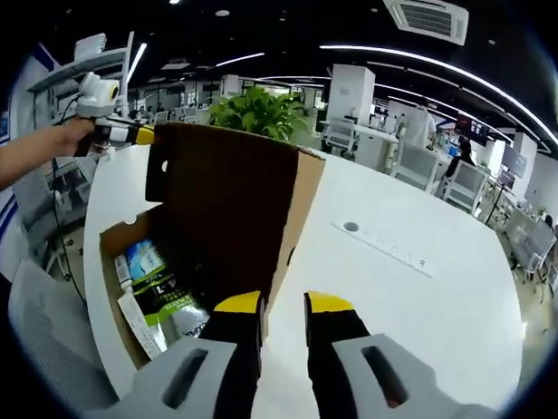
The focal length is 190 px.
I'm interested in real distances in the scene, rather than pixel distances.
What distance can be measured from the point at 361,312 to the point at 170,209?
39.3 cm

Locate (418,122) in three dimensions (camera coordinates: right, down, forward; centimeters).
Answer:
(173.2, -108.4, 172.9)

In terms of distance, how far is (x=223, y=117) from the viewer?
2.060 ft

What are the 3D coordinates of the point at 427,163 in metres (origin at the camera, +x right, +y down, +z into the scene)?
(1.442, -0.451, 1.421)

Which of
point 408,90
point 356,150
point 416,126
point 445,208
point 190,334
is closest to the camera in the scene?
point 190,334

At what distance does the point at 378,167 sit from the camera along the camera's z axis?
2825 millimetres

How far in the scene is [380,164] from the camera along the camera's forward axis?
112.53 inches

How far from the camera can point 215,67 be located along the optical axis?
521.2 centimetres

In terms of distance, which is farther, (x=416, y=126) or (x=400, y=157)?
(x=416, y=126)

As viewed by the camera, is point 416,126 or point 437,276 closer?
point 437,276

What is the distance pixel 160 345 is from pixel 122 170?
0.978 meters

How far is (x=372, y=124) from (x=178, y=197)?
18.984 ft

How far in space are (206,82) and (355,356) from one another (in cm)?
771.1

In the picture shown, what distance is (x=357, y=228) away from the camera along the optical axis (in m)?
0.461

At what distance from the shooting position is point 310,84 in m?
5.384

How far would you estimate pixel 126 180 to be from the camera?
0.633 m

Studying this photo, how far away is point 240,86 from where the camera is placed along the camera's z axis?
5.827 m

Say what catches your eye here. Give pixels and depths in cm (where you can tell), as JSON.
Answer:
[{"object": "bare white table", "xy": [401, 267], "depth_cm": 34.9}, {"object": "shoe box", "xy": [230, 185]}, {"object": "bluish packet", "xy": [145, 259], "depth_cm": 27.3}, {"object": "lid", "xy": [219, 207]}]
